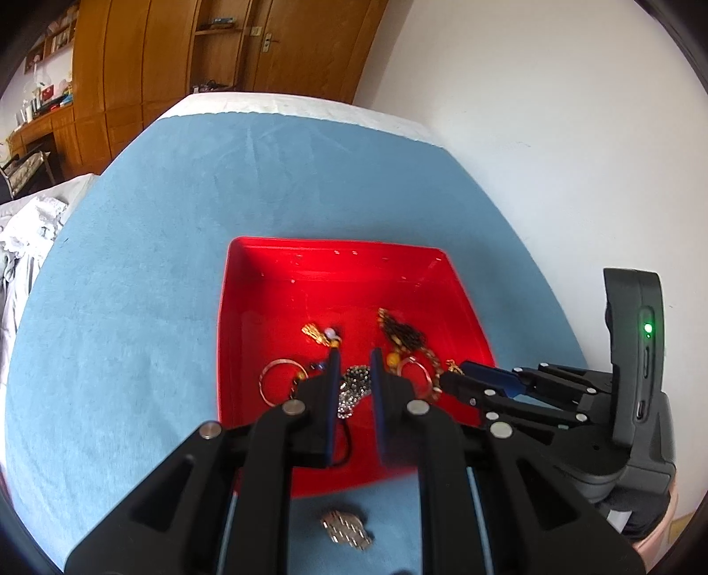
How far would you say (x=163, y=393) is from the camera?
0.194 meters

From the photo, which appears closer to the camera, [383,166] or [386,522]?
[386,522]

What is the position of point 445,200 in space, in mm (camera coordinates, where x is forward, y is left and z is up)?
(565, -203, 207)

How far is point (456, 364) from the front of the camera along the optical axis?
0.967 feet

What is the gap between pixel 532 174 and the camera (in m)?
0.571

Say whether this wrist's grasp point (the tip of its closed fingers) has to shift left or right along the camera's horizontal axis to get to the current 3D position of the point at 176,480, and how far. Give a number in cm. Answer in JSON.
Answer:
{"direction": "left", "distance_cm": 4.5}

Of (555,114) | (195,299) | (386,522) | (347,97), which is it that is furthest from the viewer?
(347,97)

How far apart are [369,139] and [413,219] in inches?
14.08

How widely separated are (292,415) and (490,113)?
0.999m

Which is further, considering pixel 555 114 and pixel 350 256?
pixel 555 114

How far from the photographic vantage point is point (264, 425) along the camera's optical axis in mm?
67

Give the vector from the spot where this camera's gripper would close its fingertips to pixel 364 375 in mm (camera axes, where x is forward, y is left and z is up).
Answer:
(0, -5, -7)

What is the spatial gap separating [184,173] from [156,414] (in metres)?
0.400

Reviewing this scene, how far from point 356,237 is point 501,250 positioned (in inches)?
12.98

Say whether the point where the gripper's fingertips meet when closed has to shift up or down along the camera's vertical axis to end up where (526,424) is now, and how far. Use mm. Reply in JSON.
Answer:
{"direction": "down", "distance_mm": 30}

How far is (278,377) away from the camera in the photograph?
242mm

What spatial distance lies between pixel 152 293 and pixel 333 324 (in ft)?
0.704

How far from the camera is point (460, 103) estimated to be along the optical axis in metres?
0.812

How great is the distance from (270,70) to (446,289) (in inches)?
96.32

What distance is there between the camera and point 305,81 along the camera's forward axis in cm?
182.2

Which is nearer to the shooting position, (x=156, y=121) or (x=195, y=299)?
(x=195, y=299)

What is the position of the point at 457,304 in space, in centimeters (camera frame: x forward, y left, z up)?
(29.7, -11.8, -1.5)

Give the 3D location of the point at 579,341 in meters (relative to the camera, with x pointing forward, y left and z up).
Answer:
(0.448, -0.502, -0.111)

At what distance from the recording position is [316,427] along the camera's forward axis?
7.2 cm

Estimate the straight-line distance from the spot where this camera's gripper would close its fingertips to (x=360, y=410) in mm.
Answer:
140

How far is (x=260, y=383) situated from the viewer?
23.0cm

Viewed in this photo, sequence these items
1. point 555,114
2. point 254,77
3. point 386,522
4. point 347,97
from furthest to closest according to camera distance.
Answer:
point 347,97 → point 254,77 → point 555,114 → point 386,522
